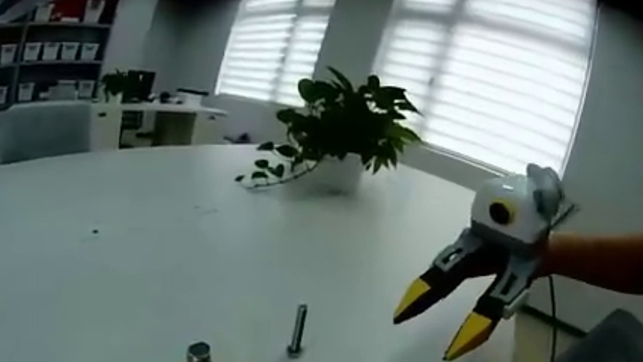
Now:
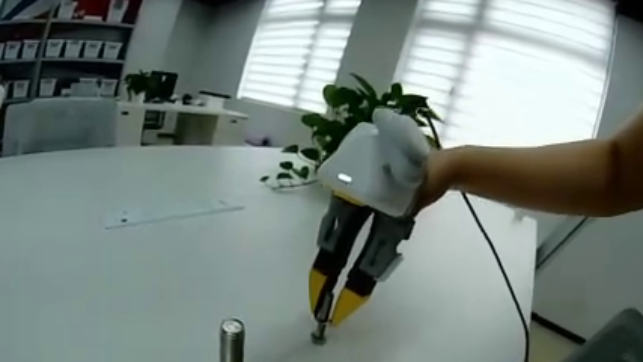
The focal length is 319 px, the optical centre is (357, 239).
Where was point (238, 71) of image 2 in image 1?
[216, 67]
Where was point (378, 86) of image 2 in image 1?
[355, 79]
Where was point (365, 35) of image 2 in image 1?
[342, 28]
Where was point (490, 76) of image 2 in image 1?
[469, 66]
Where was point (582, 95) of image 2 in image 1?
[562, 83]
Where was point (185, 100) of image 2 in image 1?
[164, 98]
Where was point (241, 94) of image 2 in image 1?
[219, 90]
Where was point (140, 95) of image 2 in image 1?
[118, 96]
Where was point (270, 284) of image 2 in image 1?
[244, 294]
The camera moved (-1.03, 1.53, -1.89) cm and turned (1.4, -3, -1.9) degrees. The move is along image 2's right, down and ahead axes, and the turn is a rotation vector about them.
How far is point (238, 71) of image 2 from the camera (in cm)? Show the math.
Same point in image 1: (216, 67)
Lens distortion: too large to triangulate
Estimated depth ~ 376.7 cm
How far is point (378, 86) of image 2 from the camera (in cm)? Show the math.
Same point in image 1: (355, 79)
Lens distortion: too large to triangulate
Estimated depth ~ 264.2 cm
